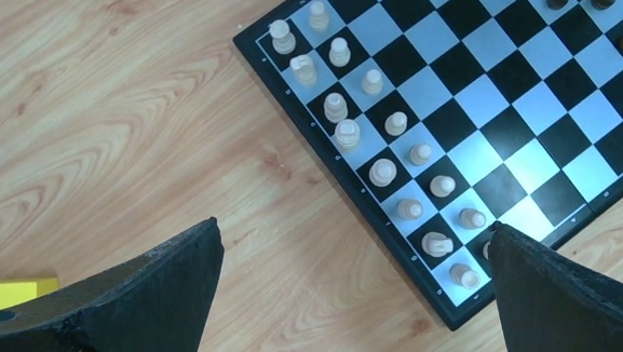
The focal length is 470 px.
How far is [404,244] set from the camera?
346 mm

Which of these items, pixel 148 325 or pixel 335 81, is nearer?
pixel 148 325

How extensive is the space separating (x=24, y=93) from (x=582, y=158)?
0.446 metres

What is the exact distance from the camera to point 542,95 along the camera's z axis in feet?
1.134

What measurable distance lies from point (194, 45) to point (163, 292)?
0.318 metres

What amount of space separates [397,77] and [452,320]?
18.9 centimetres

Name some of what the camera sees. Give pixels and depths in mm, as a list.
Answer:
- pale cream chessmen [395,124]: 332 mm

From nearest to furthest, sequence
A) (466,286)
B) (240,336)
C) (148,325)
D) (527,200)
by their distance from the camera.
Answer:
(148,325) < (466,286) < (527,200) < (240,336)

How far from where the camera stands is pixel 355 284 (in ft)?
1.193

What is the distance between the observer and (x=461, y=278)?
0.314m

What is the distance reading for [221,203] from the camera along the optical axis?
378 mm

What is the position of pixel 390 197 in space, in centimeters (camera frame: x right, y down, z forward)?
(6.0, 1.6, 34.9)

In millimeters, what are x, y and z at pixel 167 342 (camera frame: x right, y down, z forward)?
(-32, 38, 110)

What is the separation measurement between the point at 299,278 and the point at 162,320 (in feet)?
0.875

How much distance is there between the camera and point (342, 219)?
36.9cm

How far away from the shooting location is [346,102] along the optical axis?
35.9 cm

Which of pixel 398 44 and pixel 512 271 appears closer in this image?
pixel 512 271

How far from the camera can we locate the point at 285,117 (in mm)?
379
